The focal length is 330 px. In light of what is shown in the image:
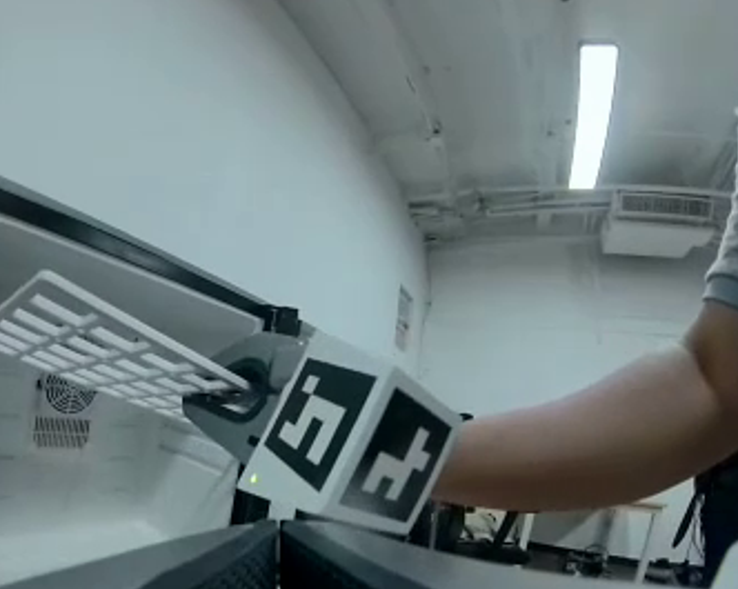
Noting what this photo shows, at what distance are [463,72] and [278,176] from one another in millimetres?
1742

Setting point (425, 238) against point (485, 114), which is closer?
point (485, 114)

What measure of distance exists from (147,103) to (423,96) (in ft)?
6.471

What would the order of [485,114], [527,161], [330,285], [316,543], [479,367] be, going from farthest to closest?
[479,367] → [527,161] → [485,114] → [330,285] → [316,543]

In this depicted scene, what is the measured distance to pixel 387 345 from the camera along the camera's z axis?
296.0cm

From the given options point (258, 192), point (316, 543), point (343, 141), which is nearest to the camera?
point (316, 543)

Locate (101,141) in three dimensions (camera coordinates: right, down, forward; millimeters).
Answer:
(-779, -520, 795)

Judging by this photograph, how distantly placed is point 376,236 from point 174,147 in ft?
6.128

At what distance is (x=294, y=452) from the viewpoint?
0.446ft

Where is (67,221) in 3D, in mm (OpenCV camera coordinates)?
(-258, -78, 221)

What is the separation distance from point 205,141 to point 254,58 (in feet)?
2.154

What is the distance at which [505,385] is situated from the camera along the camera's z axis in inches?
139.45

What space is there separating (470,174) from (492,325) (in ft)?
5.263

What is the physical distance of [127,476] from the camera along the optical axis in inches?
16.31

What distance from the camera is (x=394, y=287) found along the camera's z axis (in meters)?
3.138

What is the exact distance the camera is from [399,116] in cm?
264.5

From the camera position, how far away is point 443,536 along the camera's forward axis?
138.1 cm

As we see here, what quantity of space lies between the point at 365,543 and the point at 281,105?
1.972 m

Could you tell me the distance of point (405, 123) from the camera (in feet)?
8.903

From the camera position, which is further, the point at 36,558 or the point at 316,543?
the point at 36,558

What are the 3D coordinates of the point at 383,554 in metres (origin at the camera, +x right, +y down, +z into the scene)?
(0.008, 0.068, 0.075)

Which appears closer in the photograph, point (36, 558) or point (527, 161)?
point (36, 558)

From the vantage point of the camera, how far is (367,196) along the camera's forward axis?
2647 millimetres
